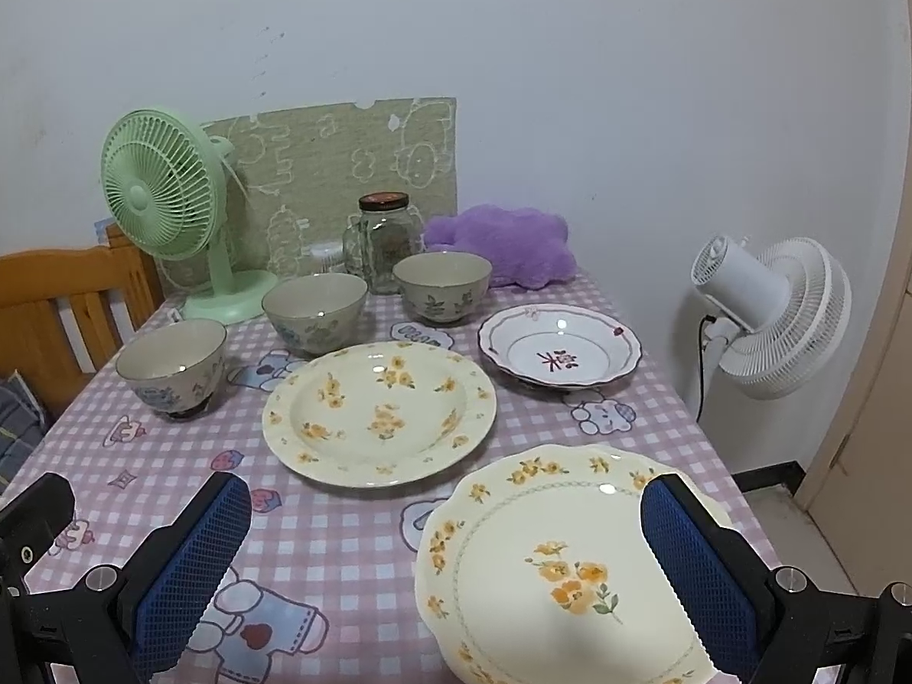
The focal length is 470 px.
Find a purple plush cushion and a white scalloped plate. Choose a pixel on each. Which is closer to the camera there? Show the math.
Purple plush cushion: pixel (526, 252), depth ≈ 66.1 cm
White scalloped plate: pixel (552, 345), depth ≈ 52.7 cm
Compare the depths: 52.7 < 66.1
Closer to the camera: white scalloped plate
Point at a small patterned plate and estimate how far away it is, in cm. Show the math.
Pixel: (369, 414)
Opposite edges: (263, 435), (494, 393)
Apparent span = sqrt((494 - 263)^2 + (435 - 393)^2) = 235 px
Actual span ≈ 20.1 cm
Distance = focal length * actual span / apparent span = 470 * 20.1 / 235 = 40.2 cm
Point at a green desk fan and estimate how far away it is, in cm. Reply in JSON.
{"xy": [161, 169], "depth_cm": 45.8}
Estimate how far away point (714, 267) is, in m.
0.62
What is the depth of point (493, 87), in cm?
63.8
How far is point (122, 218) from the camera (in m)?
0.51
